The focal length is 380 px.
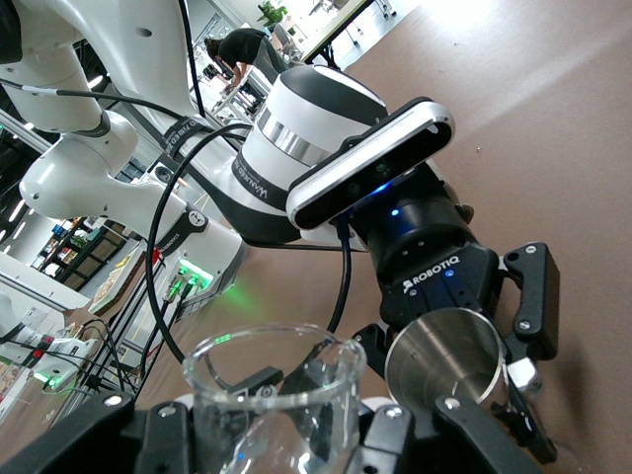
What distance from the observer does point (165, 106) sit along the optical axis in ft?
1.20

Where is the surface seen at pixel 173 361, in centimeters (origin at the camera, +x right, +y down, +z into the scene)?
(-27.3, 23.1, 71.4)

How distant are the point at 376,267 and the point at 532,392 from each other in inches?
4.13

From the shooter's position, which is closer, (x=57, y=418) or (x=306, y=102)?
(x=306, y=102)

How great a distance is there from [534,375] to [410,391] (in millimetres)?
54

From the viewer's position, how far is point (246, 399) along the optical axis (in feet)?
0.34

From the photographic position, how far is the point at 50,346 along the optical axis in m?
1.32

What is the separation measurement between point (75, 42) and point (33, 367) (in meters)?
1.25

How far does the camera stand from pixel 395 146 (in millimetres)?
195

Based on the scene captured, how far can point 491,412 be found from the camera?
0.15m

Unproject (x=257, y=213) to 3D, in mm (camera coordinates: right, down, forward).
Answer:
(-48, -19, 299)

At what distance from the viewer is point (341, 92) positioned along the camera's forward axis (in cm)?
25.6

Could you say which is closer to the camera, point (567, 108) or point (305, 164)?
point (305, 164)

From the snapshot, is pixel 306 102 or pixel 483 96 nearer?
pixel 306 102

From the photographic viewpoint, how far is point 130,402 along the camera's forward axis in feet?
0.34

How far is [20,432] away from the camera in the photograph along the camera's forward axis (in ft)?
4.37

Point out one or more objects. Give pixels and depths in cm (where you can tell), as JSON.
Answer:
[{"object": "cup", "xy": [444, 357], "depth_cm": 18.6}, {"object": "beaker", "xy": [272, 395]}]

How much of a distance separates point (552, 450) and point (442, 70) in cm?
65.2
